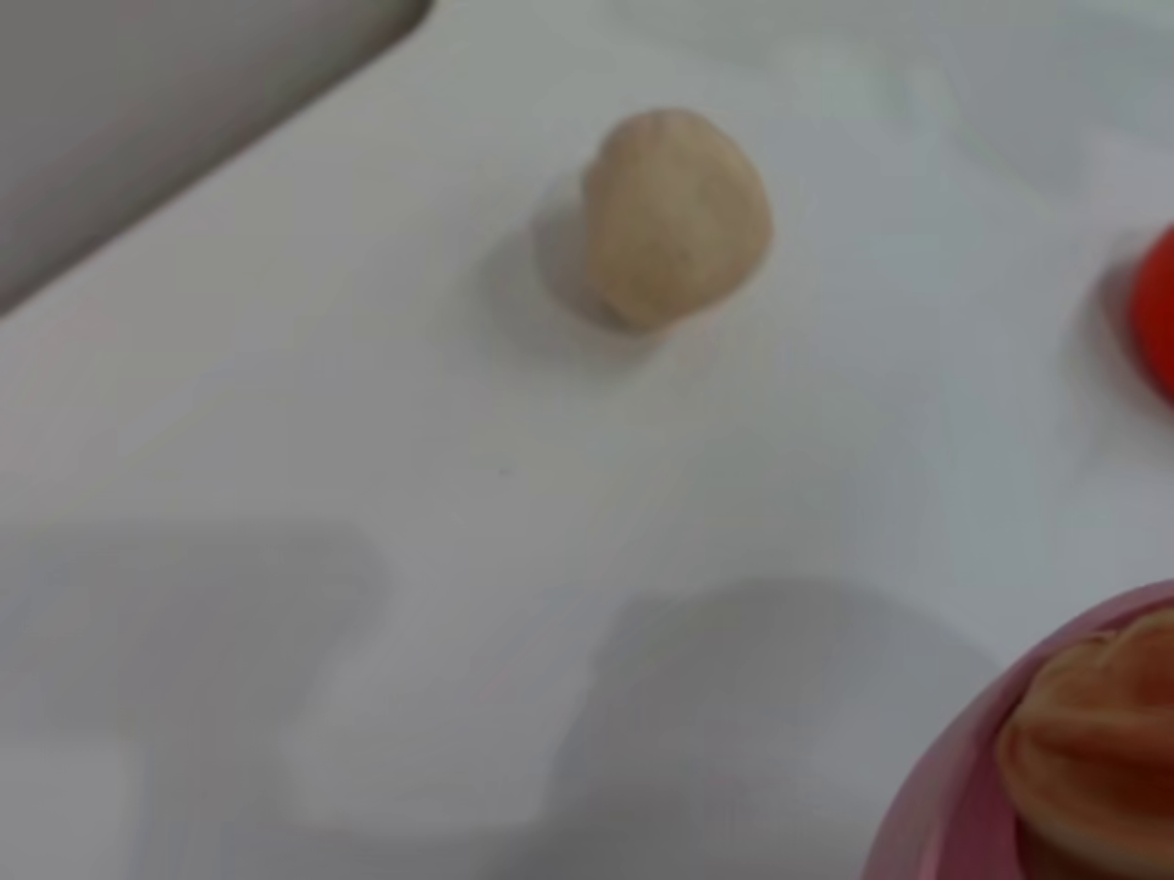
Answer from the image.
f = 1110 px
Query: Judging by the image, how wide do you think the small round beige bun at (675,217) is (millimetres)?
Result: About 54mm, judging by the image.
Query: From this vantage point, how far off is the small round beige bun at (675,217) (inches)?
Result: 12.3in, roughly.
